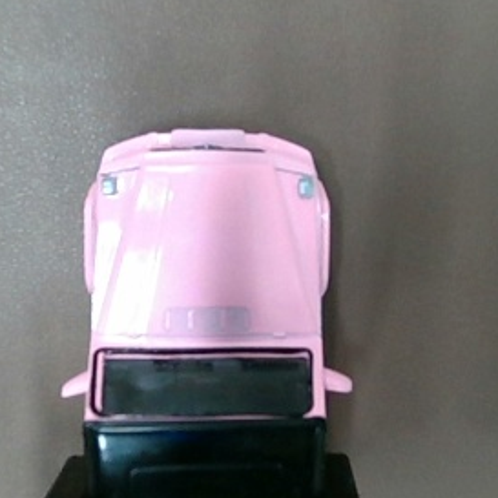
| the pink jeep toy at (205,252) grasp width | 0.05 metres |
